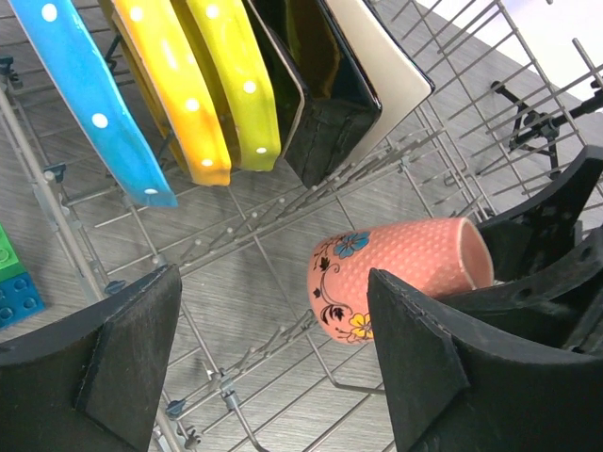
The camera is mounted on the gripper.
Of the upright dotted plates located at (92, 94) and the spot at (301, 225), which is a longer way from the camera?
Answer:
the spot at (301, 225)
How far back from the lens is the spot at (244, 415)?
Answer:
around 36.7 cm
does the spot at (43, 263) sit further than 20 cm away from the lens
Answer:
yes
Let me know the depth of the spot at (415, 300).
Answer:
around 11.0 cm
I'd like the distance from the camera to the spot at (514, 231).
Answer:
around 26.5 cm
Report the depth value at the spot at (226, 290).
Answer:
around 39.0 cm
What's the straight distance from the spot at (226, 290) over to the spot at (43, 263)?
Answer:
around 15.9 cm
does the spot at (496, 164) sit further than 96 cm away from the lens
Answer:
no
